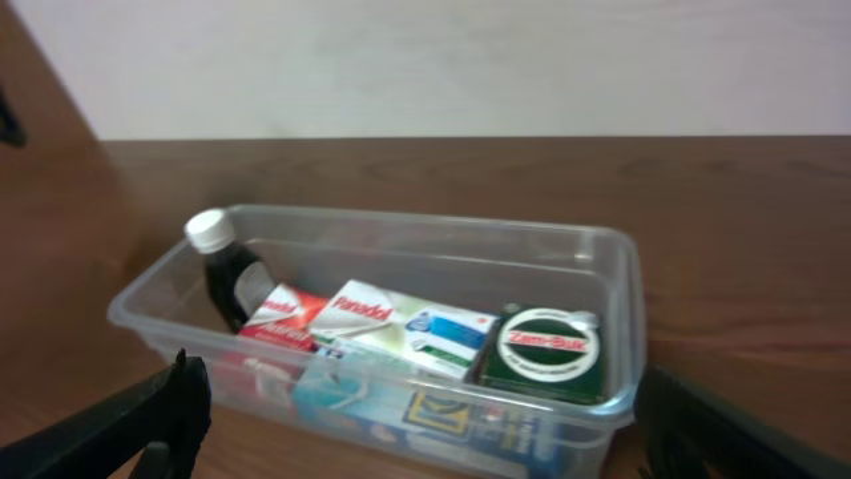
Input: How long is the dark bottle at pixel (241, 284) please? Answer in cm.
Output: 8.8 cm
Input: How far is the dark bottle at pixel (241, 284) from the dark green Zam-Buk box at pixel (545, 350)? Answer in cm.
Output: 23.4 cm
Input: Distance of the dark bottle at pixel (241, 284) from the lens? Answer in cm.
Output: 34.0 cm
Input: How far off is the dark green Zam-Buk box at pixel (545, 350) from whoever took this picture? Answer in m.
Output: 0.252 m
